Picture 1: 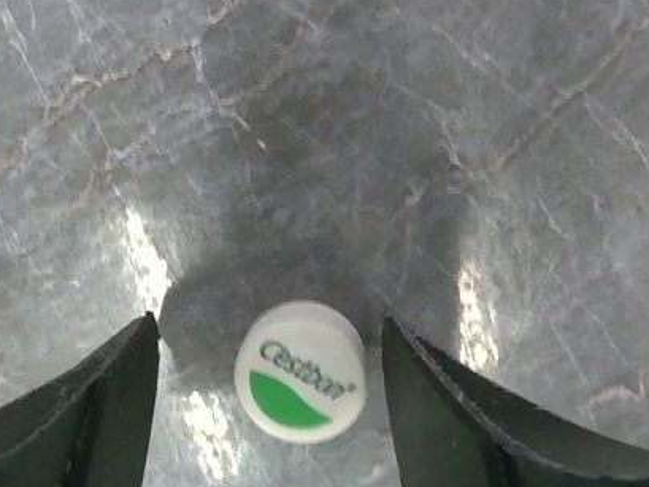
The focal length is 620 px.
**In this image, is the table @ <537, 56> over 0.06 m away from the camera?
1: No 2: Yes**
2: Yes

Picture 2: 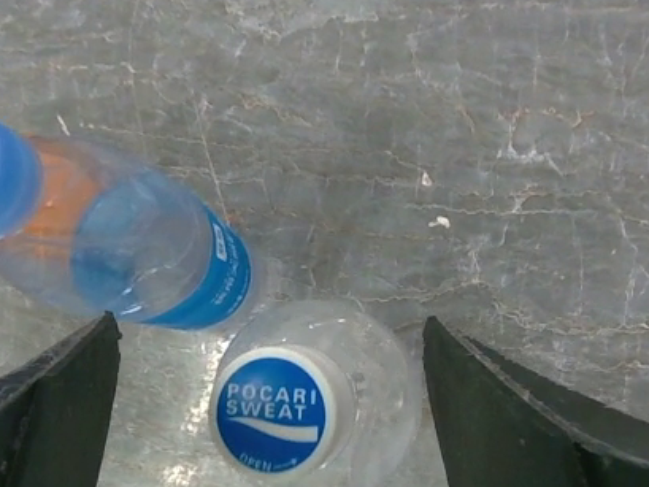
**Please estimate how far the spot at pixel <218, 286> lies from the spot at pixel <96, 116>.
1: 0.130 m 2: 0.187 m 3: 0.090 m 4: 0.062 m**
2: 0.187 m

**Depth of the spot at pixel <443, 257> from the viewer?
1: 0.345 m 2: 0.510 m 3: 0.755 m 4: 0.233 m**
1: 0.345 m

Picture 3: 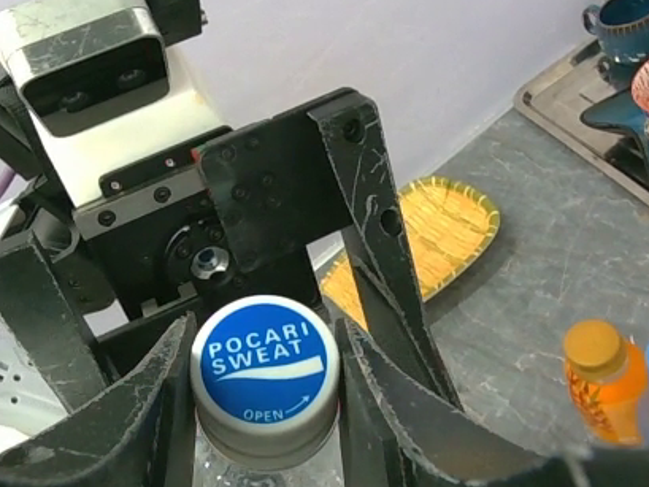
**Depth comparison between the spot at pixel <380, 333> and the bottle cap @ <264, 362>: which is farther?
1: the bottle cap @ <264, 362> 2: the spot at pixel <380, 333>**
2: the spot at pixel <380, 333>

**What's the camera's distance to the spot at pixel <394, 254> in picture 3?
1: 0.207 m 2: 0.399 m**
1: 0.207 m

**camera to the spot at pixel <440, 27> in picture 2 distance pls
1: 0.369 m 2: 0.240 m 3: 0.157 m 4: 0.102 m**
1: 0.369 m

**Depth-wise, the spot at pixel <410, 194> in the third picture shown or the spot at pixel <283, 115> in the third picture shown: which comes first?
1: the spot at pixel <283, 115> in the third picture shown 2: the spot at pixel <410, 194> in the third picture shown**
1: the spot at pixel <283, 115> in the third picture shown

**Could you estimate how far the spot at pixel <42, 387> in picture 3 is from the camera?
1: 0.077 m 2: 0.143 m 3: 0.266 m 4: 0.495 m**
4: 0.495 m

